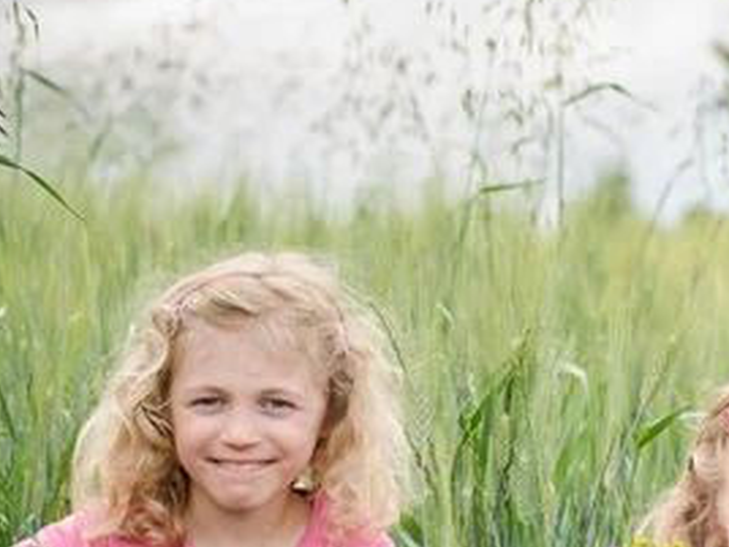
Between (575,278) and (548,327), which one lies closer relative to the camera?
(548,327)

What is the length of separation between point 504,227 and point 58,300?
0.77 m

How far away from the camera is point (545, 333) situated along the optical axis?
2.51m

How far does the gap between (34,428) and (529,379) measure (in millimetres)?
836

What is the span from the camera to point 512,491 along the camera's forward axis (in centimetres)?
238

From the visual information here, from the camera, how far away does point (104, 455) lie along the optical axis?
252cm

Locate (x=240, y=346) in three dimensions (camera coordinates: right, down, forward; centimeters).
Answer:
(-16, 10, 249)

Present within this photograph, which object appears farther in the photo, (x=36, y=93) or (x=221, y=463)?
(x=36, y=93)

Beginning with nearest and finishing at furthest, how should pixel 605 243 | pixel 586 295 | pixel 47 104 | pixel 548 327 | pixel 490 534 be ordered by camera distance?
pixel 490 534, pixel 548 327, pixel 586 295, pixel 605 243, pixel 47 104

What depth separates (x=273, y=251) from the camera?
271cm

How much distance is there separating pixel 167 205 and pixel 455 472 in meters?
2.37

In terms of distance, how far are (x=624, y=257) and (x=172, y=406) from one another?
6.30 feet

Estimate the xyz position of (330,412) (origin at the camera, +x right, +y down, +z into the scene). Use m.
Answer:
(-0.05, 0.19, 2.62)

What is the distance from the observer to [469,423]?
6.98 ft

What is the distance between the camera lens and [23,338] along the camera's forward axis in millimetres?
2939

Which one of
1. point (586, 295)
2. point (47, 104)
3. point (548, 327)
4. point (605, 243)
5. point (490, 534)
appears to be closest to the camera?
point (490, 534)

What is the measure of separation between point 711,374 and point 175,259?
1120 millimetres

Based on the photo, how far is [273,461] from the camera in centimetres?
246

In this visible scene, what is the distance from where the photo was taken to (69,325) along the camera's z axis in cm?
292

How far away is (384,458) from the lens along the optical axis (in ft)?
8.43

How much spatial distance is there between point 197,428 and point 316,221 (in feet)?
5.84

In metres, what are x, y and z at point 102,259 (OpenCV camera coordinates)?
(-0.49, -0.02, 3.61)

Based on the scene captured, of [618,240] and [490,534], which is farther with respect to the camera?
[618,240]
